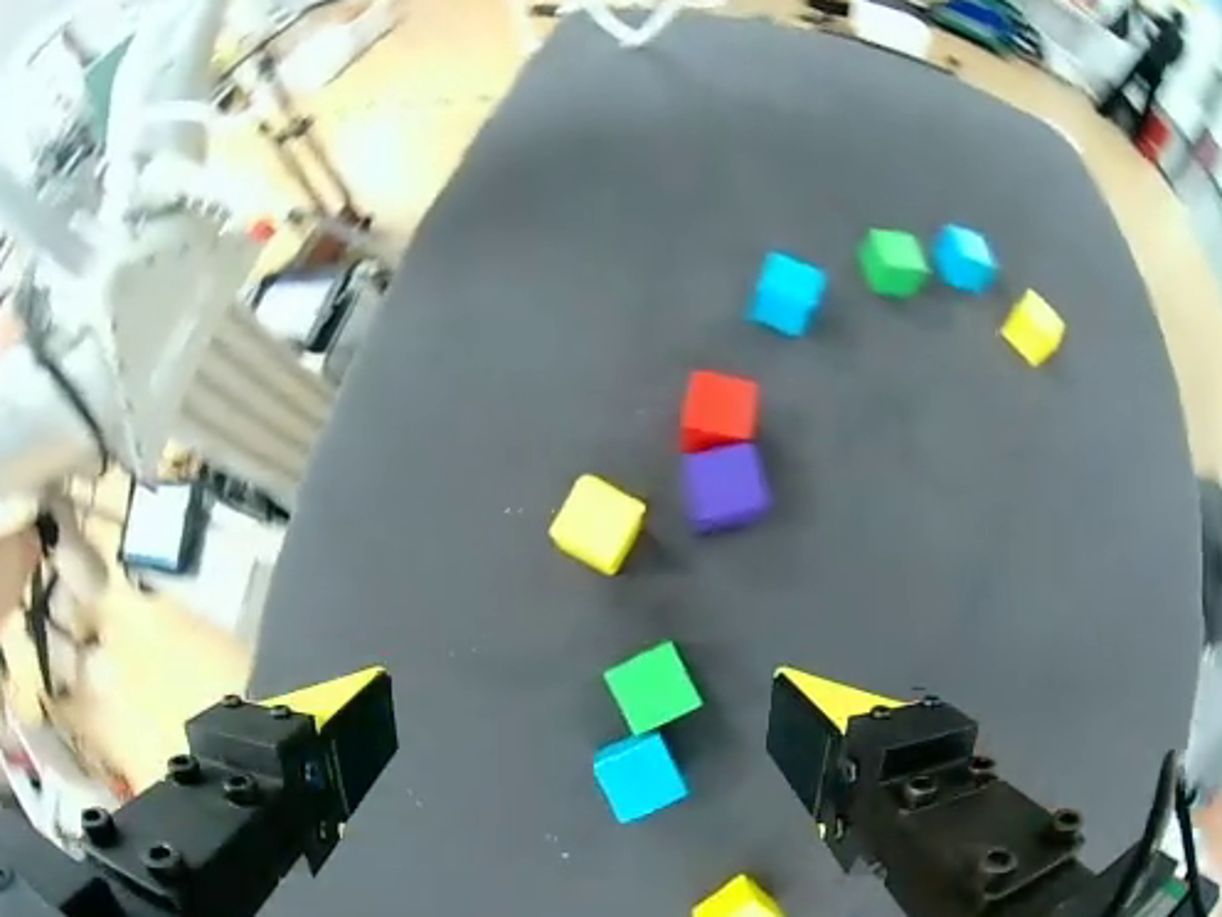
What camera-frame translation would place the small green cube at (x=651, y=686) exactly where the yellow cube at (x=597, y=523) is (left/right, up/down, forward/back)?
0.9 inches to the left; 2.5 inches up; 0.8 inches forward
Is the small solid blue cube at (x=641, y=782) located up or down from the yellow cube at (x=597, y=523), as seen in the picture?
down
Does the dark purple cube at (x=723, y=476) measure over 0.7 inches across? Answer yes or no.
yes
